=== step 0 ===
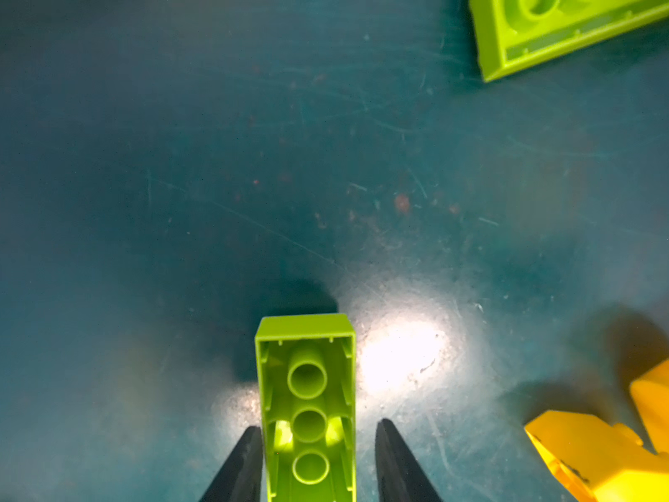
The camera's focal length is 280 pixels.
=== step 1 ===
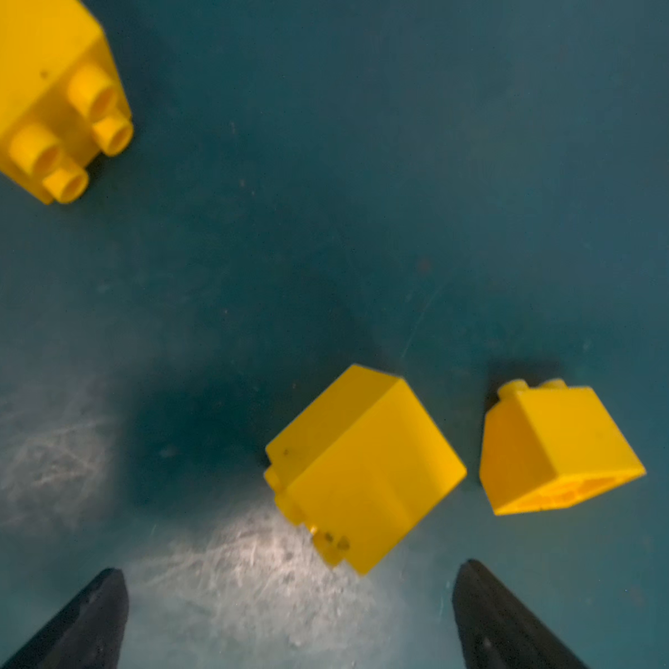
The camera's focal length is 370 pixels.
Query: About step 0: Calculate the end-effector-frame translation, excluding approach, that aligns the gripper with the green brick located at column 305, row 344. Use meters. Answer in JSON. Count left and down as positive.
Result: {"left_m": 0.00, "down_m": -0.02}
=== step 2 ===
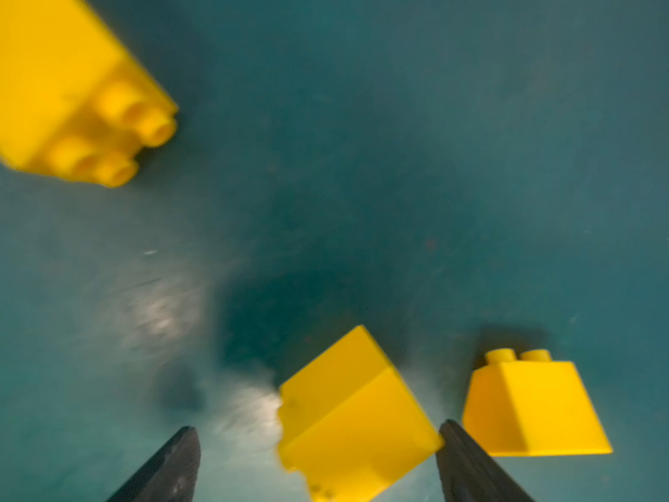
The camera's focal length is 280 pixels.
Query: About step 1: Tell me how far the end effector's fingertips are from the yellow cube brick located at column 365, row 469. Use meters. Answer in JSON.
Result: {"value_m": 0.03}
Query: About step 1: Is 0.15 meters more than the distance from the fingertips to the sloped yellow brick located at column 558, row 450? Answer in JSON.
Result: {"value": true}
